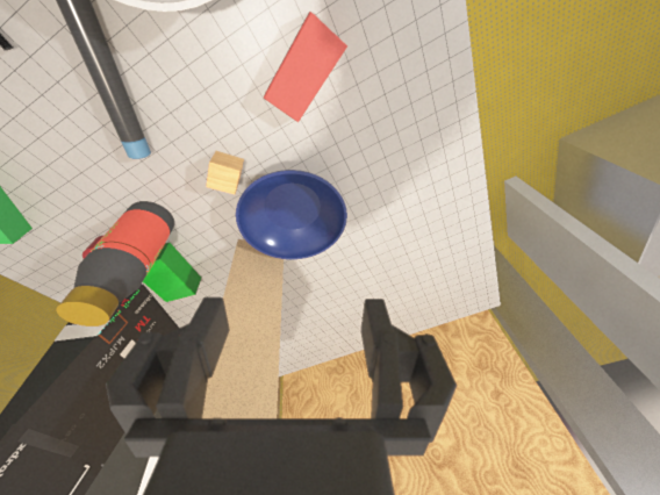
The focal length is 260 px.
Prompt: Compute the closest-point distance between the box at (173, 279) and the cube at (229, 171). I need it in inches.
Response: 4.0 inches.

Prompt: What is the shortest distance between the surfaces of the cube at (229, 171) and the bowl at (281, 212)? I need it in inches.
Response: 0.2 inches.

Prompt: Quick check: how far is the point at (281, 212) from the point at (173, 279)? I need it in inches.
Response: 5.6 inches.

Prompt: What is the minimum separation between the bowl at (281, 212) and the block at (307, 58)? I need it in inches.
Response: 1.5 inches.

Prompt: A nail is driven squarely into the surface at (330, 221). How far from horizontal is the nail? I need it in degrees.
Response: 49 deg.

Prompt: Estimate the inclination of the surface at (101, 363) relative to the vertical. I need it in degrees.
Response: 17 deg.

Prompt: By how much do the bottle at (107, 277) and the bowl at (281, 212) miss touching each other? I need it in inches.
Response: 2.8 inches.

